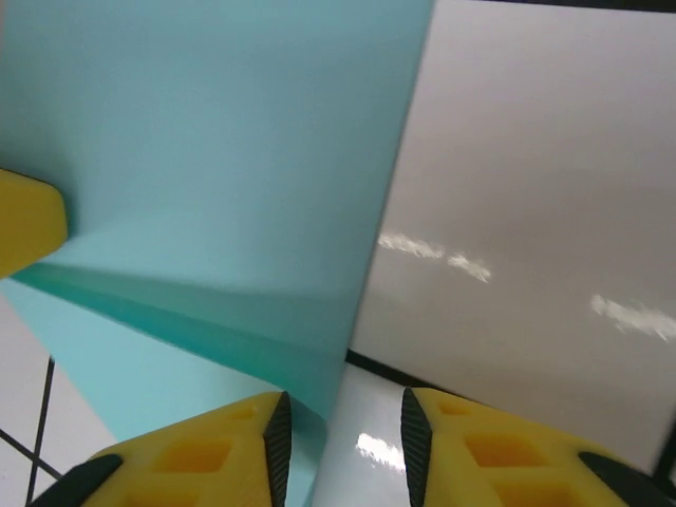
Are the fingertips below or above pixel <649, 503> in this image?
Above.

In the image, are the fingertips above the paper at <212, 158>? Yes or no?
No.

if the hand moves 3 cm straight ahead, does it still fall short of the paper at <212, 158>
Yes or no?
Yes.

